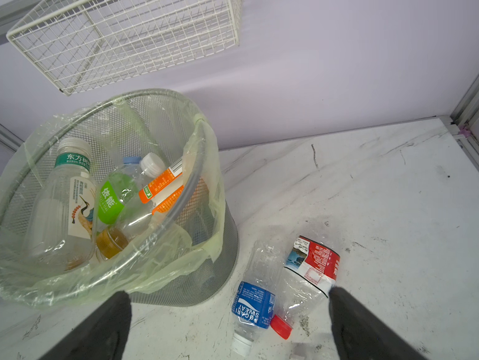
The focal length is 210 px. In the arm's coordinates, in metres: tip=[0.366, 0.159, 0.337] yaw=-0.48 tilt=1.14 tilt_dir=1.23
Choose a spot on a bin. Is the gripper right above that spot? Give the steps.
Bin: pixel (210, 280)
Going straight down, the gripper lands at: (282, 337)
Offset right in the picture ≈ -0.100 m
Offset up in the picture ≈ 0.069 m
Picture right, in the arm's axes = (cos(yaw), sin(yaw)) = (cos(-0.48), sin(-0.48)) = (0.887, -0.462)
Picture up, in the arm's axes = (-sin(yaw), cos(yaw)) = (0.462, 0.887)
Move = offset right × picture right + offset up × picture up = -0.100 × (0.887, -0.462) + 0.069 × (0.462, 0.887) = (-0.057, 0.107) m
Goal = tip + move = (0.366, 0.159) + (-0.057, 0.107) = (0.309, 0.266) m
Distance to move = √((-0.057)² + 0.107²) = 0.121 m
Lined up (within 0.02 m)? 0.121 ≥ 0.02, so no
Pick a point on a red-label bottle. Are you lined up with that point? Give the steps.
Red-label bottle: pixel (312, 264)
Going straight down, the gripper lands at: (282, 337)
Offset right in the picture ≈ 0.065 m
Offset up in the picture ≈ 0.095 m
Picture right, in the arm's axes = (cos(yaw), sin(yaw)) = (cos(-0.48), sin(-0.48)) = (0.887, -0.462)
Picture up, in the arm's axes = (-sin(yaw), cos(yaw)) = (0.462, 0.887)
Move = offset right × picture right + offset up × picture up = 0.065 × (0.887, -0.462) + 0.095 × (0.462, 0.887) = (0.102, 0.054) m
Goal = tip + move = (0.366, 0.159) + (0.102, 0.054) = (0.468, 0.213) m
Distance to move = √(0.102² + 0.054²) = 0.115 m
Lined up (within 0.02 m)? 0.115 ≥ 0.02, so no
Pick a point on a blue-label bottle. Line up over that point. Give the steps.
Blue-label bottle: pixel (252, 306)
Going straight down, the gripper lands at: (282, 337)
Offset right in the picture ≈ -0.036 m
Offset up in the picture ≈ 0.035 m
Picture right, in the arm's axes = (cos(yaw), sin(yaw)) = (cos(-0.48), sin(-0.48)) = (0.887, -0.462)
Picture up, in the arm's axes = (-sin(yaw), cos(yaw)) = (0.462, 0.887)
Move = offset right × picture right + offset up × picture up = -0.036 × (0.887, -0.462) + 0.035 × (0.462, 0.887) = (-0.016, 0.048) m
Goal = tip + move = (0.366, 0.159) + (-0.016, 0.048) = (0.350, 0.207) m
Distance to move = √((-0.016)² + 0.048²) = 0.051 m
Lined up before moving (within 0.02 m)? 0.051 ≥ 0.02, so no
